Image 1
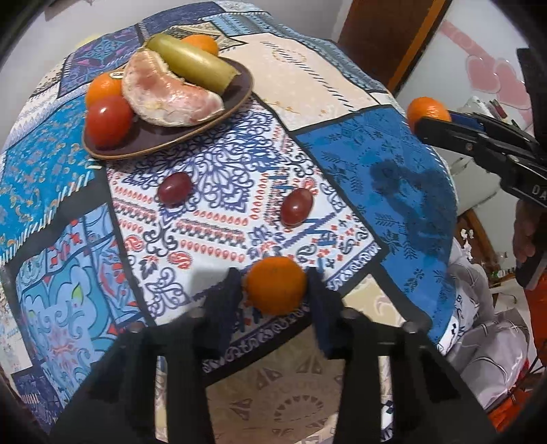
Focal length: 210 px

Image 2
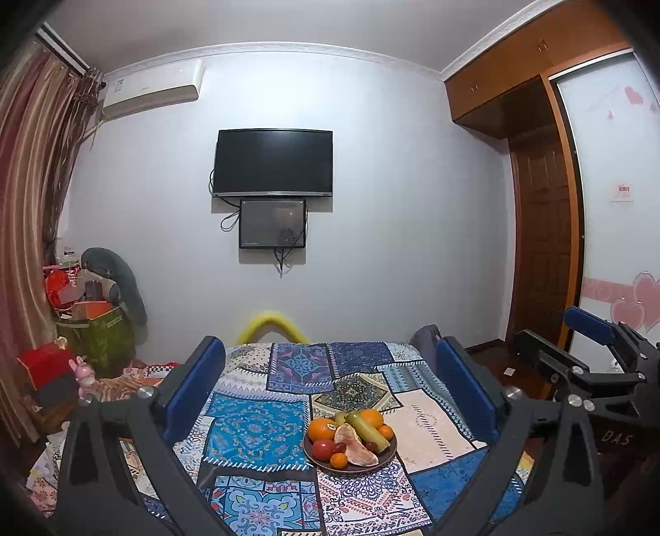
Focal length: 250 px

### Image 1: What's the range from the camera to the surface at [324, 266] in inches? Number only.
5.3

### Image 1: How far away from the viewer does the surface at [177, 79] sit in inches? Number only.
5.2

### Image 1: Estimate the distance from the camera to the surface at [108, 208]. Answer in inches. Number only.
5.1

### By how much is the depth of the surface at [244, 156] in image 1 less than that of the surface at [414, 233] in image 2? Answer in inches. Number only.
60.7

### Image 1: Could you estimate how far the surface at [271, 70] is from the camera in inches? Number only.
8.8

